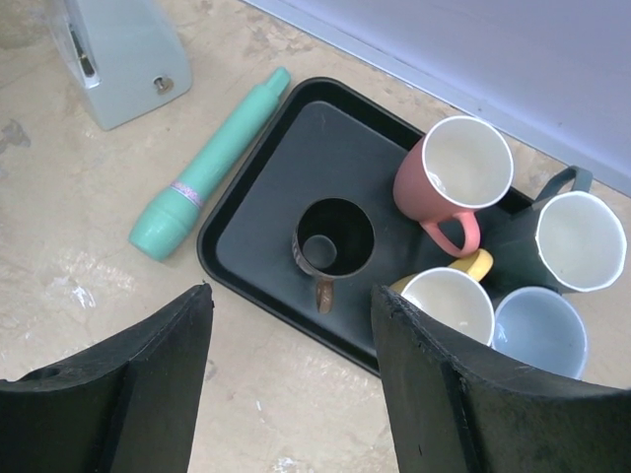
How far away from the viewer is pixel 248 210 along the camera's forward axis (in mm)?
427

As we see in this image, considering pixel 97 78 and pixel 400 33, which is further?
pixel 400 33

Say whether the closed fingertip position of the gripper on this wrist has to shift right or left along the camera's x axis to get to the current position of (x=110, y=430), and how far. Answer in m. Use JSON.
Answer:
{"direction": "left", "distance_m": 0.024}

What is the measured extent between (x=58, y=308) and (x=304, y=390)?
9.47 inches

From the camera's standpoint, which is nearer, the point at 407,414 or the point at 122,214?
the point at 407,414

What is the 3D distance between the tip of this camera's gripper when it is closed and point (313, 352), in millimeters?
278

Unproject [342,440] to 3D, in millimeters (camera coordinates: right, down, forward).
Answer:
(25, 193, 401)

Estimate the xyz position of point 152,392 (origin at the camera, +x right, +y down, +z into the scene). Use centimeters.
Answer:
(-3.3, 3.2, 8.5)

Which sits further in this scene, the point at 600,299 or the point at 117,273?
the point at 600,299

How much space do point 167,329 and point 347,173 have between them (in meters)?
0.37

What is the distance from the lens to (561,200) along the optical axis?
1.198 feet

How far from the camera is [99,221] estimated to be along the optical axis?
401 mm

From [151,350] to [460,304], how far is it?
1.056 feet

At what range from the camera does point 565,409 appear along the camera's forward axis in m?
0.04

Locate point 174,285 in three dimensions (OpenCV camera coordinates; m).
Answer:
(-0.136, 0.047, 0.402)

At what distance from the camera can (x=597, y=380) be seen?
0.46 meters

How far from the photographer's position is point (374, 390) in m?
0.42

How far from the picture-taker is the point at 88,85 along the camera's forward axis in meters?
0.36

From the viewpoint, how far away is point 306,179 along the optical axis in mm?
445

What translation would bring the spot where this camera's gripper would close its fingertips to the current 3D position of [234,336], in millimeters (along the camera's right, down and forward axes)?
(-69, 67, 255)

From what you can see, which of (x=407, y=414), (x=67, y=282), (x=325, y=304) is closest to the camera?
(x=407, y=414)

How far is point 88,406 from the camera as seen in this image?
5.9 centimetres

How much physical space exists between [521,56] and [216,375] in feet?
1.44

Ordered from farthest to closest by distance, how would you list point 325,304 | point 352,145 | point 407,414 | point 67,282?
point 352,145 → point 67,282 → point 325,304 → point 407,414

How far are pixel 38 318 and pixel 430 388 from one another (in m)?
0.40

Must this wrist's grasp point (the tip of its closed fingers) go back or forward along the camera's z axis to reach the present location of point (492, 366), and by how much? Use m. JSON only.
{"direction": "back", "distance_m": 0.067}

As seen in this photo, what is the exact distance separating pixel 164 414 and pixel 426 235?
0.40 meters
